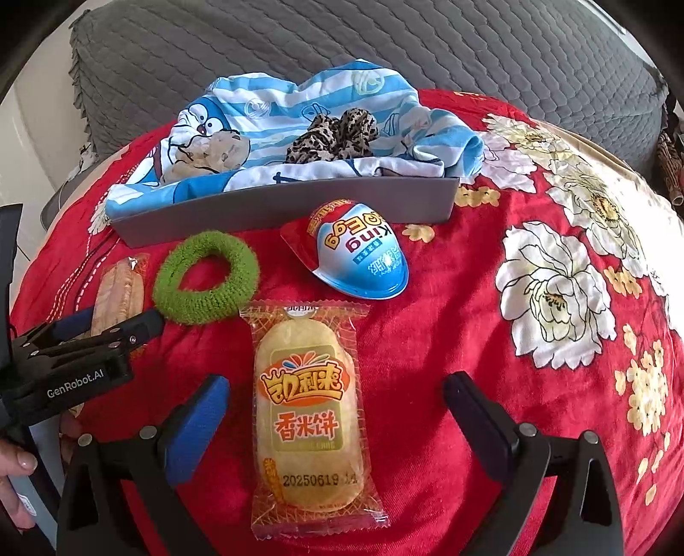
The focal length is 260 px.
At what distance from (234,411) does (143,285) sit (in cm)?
13.9

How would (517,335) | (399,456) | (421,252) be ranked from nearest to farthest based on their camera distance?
(399,456) → (517,335) → (421,252)

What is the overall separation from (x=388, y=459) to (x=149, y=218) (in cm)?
23.9

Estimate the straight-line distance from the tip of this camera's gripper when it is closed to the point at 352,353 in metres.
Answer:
0.023

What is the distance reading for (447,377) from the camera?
0.345 feet

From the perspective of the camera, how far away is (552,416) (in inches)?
3.53

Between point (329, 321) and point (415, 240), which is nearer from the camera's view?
point (329, 321)

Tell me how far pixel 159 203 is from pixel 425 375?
219 mm

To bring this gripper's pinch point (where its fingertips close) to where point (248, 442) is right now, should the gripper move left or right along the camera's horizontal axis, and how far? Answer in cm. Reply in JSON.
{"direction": "left", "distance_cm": 4.5}

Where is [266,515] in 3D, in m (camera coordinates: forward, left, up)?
(0.075, 0.029, -0.086)

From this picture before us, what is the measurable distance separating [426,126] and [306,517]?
0.245 metres

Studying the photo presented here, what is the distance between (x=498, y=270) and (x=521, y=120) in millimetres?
356

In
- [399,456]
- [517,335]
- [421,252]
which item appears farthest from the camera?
[421,252]

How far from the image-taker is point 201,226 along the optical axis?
0.597 ft

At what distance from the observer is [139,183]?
20.1cm

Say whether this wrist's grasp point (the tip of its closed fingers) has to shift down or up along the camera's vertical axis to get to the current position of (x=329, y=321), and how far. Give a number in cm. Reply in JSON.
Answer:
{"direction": "up", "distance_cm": 2.7}

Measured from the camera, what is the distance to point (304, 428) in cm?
8.6

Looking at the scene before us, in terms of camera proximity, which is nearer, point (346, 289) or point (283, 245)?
point (346, 289)

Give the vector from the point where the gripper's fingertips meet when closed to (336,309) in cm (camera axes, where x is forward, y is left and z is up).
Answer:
(-1.0, 0.3, 3.2)

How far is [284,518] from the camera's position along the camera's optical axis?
0.076 meters

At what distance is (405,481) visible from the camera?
0.090 meters

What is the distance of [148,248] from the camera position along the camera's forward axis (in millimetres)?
198

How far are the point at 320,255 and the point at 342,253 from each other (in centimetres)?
1.4

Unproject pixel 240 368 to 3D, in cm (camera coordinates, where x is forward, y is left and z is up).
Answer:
(12.7, 5.2, -3.6)

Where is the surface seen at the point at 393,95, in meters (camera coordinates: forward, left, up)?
(0.240, -0.063, 0.243)

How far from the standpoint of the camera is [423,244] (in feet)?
0.526

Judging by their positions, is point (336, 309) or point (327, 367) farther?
point (336, 309)
